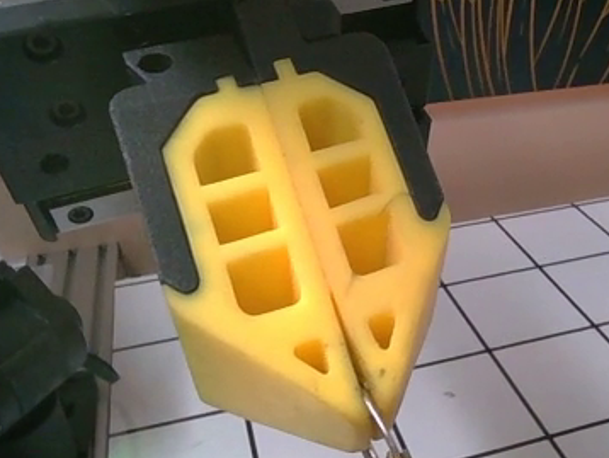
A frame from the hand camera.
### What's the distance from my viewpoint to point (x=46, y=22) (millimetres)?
130 millimetres.

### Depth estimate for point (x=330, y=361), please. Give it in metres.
0.107 metres.

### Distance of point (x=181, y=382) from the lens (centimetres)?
53.6 centimetres.

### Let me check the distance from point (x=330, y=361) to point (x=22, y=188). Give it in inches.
3.3 inches.

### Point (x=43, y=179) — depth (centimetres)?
15.2 centimetres.

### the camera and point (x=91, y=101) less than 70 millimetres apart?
Nope.

